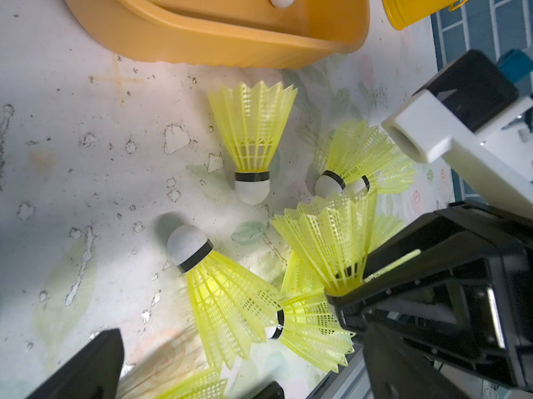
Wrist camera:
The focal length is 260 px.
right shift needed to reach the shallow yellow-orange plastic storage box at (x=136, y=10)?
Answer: no
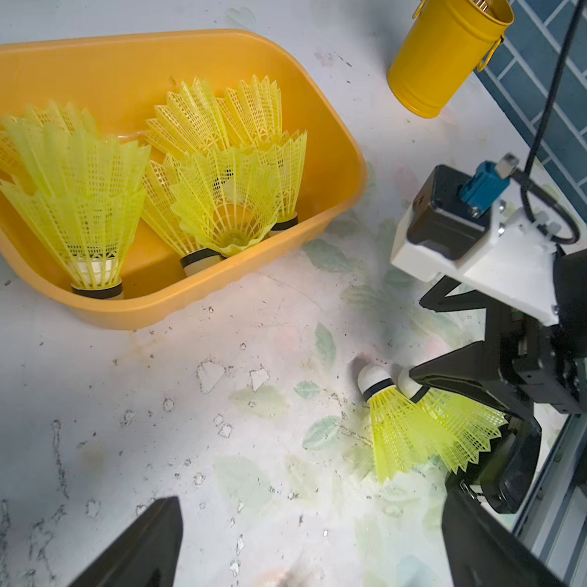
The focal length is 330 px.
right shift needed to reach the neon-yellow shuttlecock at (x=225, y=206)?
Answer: no
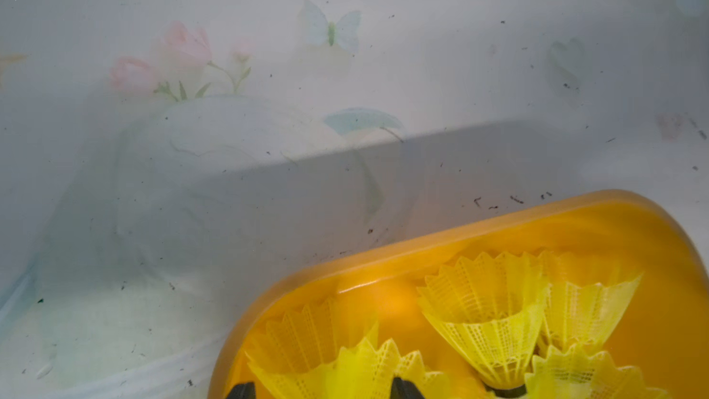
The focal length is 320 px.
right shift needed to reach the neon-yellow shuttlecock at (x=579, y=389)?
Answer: yes
